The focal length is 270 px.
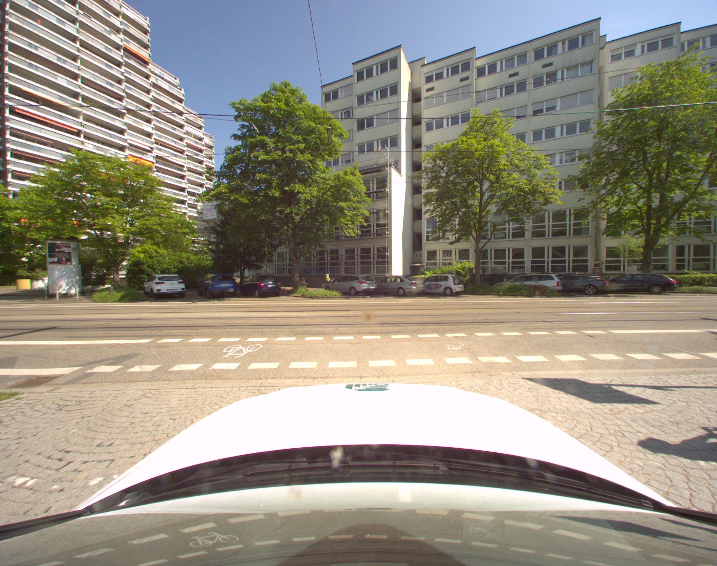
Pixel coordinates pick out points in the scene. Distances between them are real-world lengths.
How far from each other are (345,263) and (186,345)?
2319cm

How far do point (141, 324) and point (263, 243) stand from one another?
46.5 ft

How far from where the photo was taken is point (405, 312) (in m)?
10.4

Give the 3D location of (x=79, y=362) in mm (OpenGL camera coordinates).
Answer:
(-5465, -1544, -5165)

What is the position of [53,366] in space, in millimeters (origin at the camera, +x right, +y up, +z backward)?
(-5786, -1563, -5011)

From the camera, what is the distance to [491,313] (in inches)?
394

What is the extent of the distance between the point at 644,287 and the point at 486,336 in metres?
19.9

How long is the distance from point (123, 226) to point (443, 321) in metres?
22.4

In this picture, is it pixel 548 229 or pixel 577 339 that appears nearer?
pixel 577 339

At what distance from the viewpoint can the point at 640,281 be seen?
1831cm

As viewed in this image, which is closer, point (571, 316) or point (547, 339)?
point (547, 339)

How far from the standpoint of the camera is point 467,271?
2504 cm

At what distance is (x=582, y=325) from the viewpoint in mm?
7627

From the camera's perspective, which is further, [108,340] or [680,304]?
[680,304]

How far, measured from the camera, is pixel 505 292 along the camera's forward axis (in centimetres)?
1784

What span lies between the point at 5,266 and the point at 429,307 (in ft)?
153

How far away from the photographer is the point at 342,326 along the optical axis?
26.0ft

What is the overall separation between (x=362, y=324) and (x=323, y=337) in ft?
5.42

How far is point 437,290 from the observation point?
1872 cm

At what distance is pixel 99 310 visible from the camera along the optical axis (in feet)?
40.0

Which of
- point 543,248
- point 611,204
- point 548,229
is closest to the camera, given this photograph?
point 611,204

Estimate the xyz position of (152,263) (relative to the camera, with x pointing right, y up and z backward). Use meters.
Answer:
(-18.83, 1.57, -23.87)

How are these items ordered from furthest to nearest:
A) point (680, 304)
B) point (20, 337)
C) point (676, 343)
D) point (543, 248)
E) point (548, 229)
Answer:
point (543, 248)
point (548, 229)
point (680, 304)
point (20, 337)
point (676, 343)
